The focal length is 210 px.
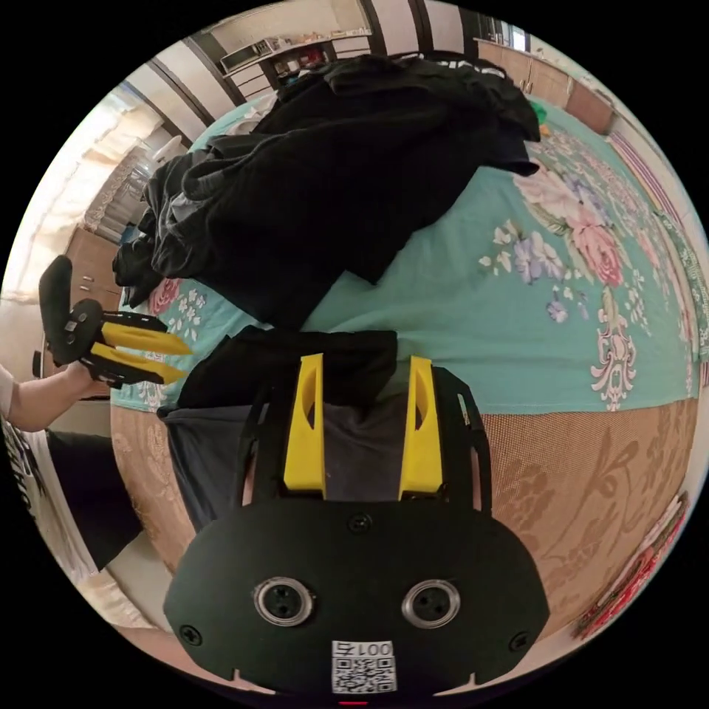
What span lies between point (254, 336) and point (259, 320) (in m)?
0.024

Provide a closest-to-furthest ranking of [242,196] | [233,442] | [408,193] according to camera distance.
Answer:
[242,196], [408,193], [233,442]

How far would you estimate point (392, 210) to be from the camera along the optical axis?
15.8 centimetres

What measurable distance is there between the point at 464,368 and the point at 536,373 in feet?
0.254

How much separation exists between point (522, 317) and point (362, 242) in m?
0.164

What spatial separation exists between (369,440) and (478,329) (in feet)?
0.447

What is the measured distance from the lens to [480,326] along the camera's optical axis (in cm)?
16.2

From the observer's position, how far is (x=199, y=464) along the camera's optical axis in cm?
20.7

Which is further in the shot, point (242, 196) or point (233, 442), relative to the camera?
point (233, 442)

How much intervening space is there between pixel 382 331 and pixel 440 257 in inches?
3.75

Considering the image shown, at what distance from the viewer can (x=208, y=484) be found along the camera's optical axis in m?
0.203

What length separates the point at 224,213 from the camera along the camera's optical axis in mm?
105

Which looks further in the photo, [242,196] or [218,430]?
[218,430]

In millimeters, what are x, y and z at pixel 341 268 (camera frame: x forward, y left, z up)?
(188, 15, 89)

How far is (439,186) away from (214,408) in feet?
1.113

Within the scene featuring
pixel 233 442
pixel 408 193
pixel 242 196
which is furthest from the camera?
pixel 233 442

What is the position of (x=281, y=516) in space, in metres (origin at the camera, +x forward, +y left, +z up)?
(0.044, 0.020, -0.041)

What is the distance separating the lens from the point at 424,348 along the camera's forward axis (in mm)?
170

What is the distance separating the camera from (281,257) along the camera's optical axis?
168mm

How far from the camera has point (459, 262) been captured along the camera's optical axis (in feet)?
0.558

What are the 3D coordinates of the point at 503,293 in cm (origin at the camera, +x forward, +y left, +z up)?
(16.0, -13.7, 6.3)

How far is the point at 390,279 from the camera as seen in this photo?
18.6cm
